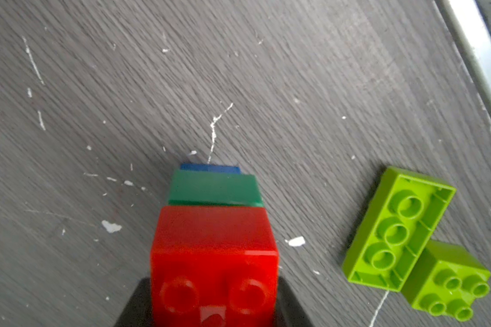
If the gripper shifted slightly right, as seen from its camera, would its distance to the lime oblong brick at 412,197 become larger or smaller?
smaller
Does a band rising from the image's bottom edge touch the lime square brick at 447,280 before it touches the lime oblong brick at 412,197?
yes
